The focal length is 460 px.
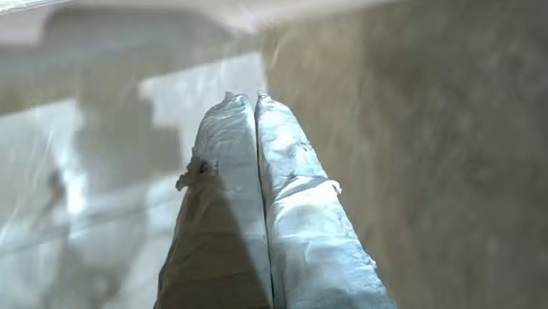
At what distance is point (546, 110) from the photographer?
30.4 centimetres

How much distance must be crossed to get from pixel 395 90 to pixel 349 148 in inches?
4.25

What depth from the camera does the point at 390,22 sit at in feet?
1.311

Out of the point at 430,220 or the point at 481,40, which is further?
the point at 430,220

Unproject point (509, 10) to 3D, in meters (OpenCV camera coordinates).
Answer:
(0.146, -0.090, 0.304)

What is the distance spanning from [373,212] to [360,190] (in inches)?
1.08

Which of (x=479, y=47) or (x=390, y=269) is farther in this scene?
(x=390, y=269)

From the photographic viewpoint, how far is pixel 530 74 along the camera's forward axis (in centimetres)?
30.5

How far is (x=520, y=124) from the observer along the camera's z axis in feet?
1.058

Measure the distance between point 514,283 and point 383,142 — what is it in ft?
0.518

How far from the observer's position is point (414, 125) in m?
0.412

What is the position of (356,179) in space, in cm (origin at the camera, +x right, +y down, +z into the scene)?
(8.7, 2.6, 51.4)

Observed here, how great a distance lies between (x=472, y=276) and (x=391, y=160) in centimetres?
12.0

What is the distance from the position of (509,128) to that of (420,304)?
0.223 m

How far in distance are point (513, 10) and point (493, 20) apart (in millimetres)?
15

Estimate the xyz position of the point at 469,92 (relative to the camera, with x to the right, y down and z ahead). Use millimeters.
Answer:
(140, -45, 351)

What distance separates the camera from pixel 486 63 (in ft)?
1.083

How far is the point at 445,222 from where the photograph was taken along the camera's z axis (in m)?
0.413

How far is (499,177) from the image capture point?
351mm

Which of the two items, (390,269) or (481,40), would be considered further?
(390,269)

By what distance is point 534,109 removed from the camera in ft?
1.017
